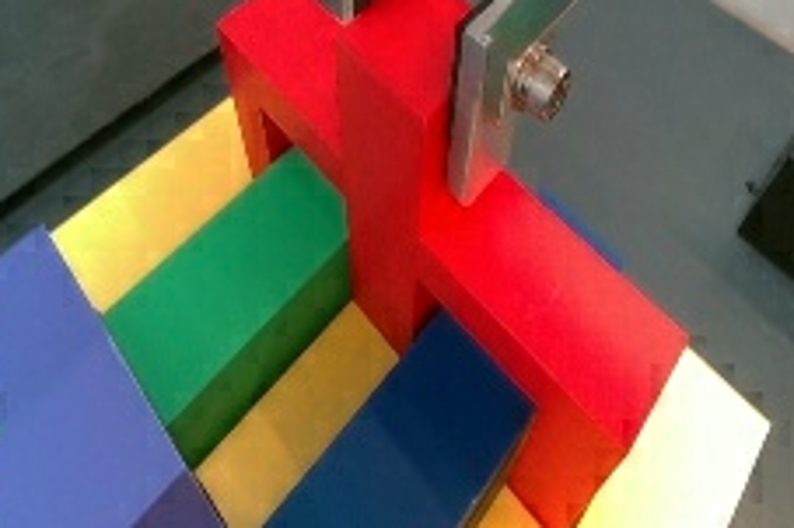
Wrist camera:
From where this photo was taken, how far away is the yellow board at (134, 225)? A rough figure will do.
about 0.22 metres
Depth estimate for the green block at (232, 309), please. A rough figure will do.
about 0.17 metres
